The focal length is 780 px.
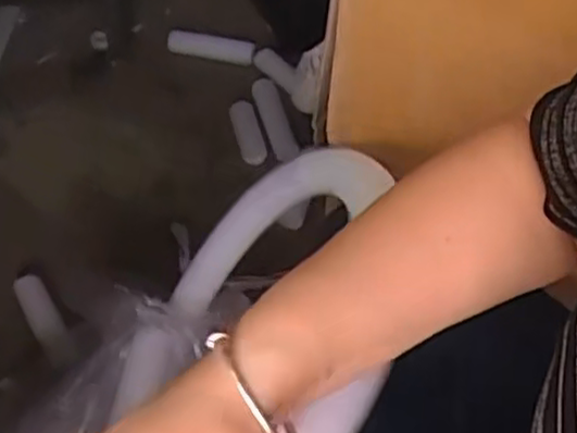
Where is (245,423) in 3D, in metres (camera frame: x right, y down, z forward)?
(-0.017, 0.080, 0.303)

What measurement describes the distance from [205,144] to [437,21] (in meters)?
0.832

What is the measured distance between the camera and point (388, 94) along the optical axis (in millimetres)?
665

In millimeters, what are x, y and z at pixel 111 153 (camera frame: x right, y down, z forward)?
(-306, -108, 1354)

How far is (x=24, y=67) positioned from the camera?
148.2 centimetres

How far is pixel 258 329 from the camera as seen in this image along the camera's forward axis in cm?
31.7

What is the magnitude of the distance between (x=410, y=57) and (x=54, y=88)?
1.050 m

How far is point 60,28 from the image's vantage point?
4.909 feet

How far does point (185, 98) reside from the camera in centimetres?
140.6

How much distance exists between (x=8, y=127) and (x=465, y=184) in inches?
45.39

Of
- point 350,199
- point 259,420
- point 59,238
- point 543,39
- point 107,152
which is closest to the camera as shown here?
point 259,420

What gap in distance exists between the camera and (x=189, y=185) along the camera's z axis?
4.470 ft

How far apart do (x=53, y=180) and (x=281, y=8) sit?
1.930 feet

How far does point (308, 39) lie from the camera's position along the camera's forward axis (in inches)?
39.98

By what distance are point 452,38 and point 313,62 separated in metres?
0.622

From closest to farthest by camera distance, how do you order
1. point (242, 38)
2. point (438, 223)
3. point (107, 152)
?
1. point (438, 223)
2. point (107, 152)
3. point (242, 38)

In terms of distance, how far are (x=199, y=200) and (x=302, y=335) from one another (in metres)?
1.069

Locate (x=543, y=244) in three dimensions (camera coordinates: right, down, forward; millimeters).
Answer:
(118, 13, 361)

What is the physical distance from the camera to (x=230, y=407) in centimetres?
30.3

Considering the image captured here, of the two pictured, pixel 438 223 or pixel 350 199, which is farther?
pixel 350 199

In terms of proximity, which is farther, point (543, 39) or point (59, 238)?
point (59, 238)

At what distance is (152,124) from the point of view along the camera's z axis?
1384 millimetres

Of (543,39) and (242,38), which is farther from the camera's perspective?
(242,38)
